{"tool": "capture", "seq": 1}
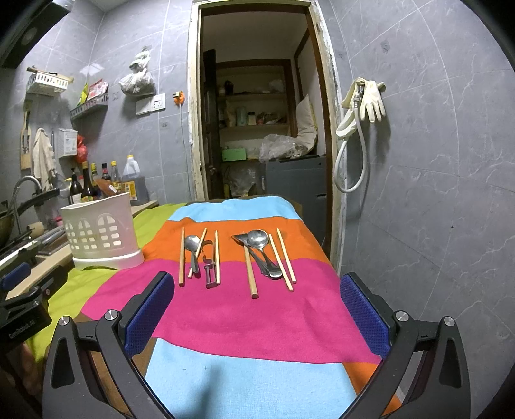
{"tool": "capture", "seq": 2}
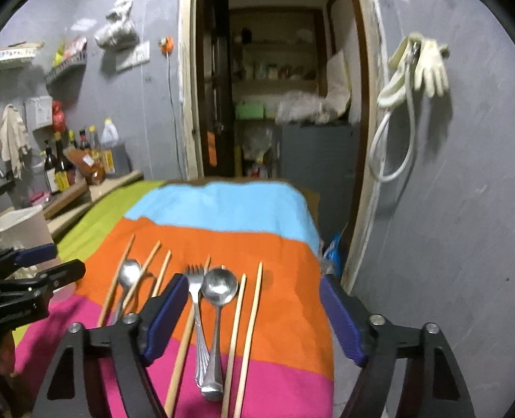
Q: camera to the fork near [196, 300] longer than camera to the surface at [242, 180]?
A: no
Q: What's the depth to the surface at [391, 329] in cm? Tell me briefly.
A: 6.0 cm or so.
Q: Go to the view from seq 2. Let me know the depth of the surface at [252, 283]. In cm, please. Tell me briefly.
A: Depth: 23.6 cm.
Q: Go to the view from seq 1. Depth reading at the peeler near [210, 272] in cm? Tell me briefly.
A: About 28.2 cm from the camera.
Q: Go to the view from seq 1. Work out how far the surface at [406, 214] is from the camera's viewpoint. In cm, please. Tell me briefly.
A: I'd say 59.9 cm.
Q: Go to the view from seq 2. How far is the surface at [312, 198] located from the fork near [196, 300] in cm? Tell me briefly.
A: Approximately 41.1 cm.
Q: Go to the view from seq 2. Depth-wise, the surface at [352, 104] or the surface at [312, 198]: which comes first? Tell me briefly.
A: The surface at [312, 198].
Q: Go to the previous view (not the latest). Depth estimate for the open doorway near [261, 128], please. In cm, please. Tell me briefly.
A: It's roughly 208.5 cm from the lens.
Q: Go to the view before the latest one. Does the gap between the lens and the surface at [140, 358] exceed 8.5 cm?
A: yes
